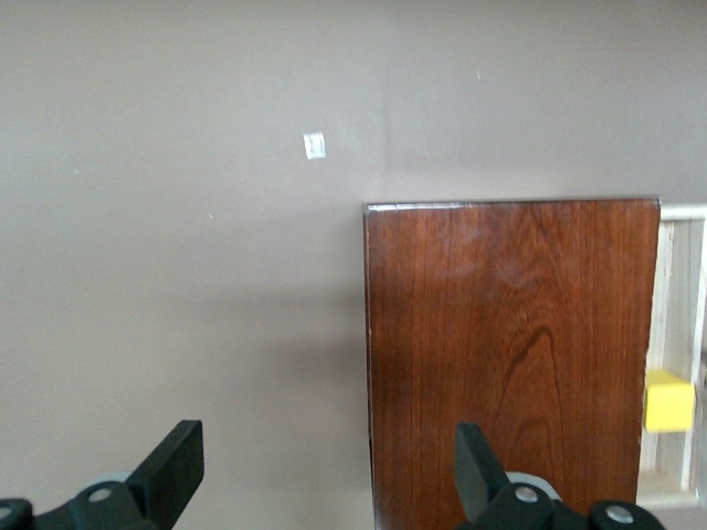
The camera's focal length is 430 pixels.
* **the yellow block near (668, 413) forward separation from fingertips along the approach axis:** 27 cm.
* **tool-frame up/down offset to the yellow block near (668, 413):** Down 11 cm.
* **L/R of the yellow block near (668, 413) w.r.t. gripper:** Right.
